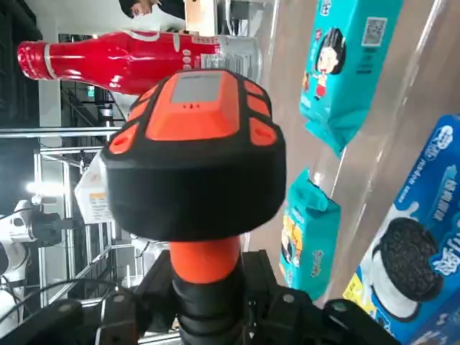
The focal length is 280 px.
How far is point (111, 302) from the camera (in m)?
0.100
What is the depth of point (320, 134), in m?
0.211
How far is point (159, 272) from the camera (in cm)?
12.1
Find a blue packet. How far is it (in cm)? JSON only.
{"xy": [402, 266], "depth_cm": 18.1}
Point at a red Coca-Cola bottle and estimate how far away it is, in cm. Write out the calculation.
Position in the image: (136, 58)
Edges: (19, 62), (260, 62)
Apparent size = 260 − 19 = 241 px
Physical size ≈ 18.5 cm
Depth = focal length × physical size ÷ apparent size = 280 × 18.5 ÷ 241 = 21.5 cm
